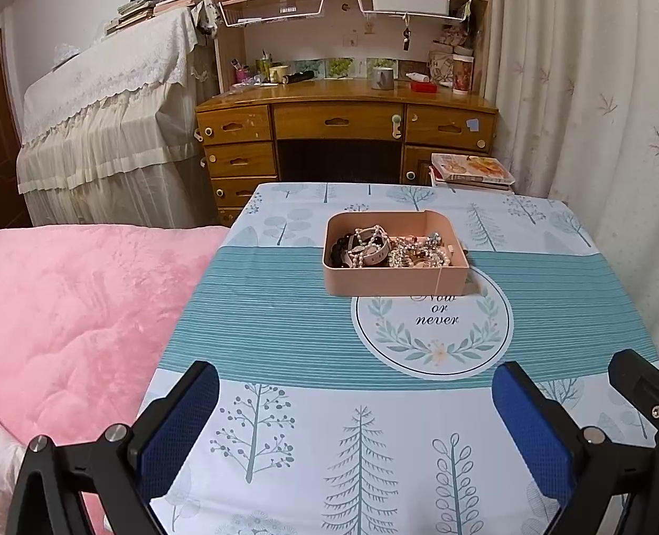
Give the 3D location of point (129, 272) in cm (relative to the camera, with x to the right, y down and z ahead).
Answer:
(-48.3, 1.0, 67.5)

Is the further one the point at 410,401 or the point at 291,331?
the point at 291,331

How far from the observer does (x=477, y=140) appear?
106.0 cm

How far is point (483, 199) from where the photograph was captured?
1.902 feet

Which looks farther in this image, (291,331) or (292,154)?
(292,154)

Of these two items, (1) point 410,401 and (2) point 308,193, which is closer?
(1) point 410,401

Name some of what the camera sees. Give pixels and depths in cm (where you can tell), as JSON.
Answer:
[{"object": "table", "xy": [270, 316], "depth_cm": 39.3}, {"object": "tree-print cloth", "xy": [301, 443], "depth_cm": 27.1}, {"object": "jewelry", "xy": [391, 248], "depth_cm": 44.2}, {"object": "printed circle", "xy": [433, 337], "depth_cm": 35.1}, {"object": "curtain", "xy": [629, 126]}, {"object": "desk", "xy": [344, 126], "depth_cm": 113.2}]

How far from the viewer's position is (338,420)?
28.7cm

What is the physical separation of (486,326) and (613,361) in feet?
0.867

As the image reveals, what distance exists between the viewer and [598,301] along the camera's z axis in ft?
1.180

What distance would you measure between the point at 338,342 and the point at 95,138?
157.8cm

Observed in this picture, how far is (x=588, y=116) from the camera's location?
0.486m

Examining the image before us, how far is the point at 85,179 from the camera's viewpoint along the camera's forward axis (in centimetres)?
128.6

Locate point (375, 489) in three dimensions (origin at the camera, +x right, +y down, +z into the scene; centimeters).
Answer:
(3.7, 19.2, 23.1)

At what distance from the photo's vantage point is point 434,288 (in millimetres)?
391

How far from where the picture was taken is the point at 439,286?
1.270 ft

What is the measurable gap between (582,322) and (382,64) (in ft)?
4.971

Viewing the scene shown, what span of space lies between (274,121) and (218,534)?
125.2 cm
